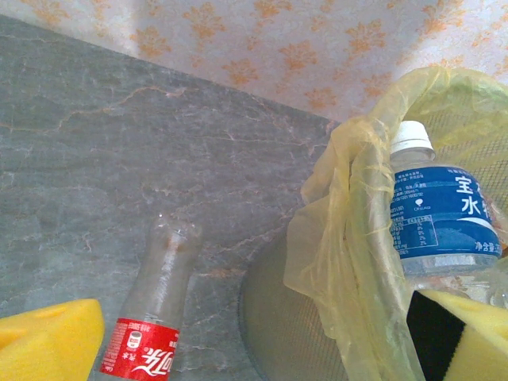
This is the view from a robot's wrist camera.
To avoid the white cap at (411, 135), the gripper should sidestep left.
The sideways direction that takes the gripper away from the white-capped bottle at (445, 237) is left.
